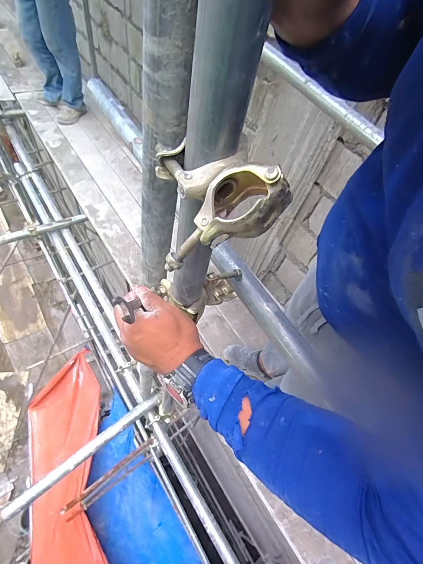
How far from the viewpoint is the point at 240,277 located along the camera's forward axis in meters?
0.520

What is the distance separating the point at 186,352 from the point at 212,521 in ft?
3.519

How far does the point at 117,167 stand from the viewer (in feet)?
6.494

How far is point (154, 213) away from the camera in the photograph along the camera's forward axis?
1.272ft

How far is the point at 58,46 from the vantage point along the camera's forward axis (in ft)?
6.157

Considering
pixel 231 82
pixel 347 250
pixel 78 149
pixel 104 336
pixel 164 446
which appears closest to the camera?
pixel 231 82

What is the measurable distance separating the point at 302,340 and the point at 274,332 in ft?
0.148

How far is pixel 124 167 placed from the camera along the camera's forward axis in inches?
78.39

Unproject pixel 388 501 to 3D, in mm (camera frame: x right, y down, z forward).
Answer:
(128, 160, 210)

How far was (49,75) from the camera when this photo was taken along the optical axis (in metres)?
2.114

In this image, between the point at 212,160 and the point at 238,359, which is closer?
the point at 212,160

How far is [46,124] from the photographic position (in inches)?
86.10

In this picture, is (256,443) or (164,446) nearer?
(256,443)

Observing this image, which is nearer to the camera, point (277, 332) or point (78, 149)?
point (277, 332)

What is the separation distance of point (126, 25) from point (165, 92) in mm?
2560

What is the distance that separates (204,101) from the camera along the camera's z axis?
0.736 feet

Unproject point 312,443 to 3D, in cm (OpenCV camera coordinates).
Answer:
(9.3, 14.9, 26.5)

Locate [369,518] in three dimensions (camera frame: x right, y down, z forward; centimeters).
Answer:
(12.0, 18.0, 21.8)

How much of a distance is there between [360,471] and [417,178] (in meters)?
0.235

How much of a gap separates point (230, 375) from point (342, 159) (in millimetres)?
1230

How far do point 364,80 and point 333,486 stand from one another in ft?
1.305

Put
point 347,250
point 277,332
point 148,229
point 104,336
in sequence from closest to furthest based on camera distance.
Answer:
1. point 347,250
2. point 148,229
3. point 277,332
4. point 104,336

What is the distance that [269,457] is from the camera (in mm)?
275
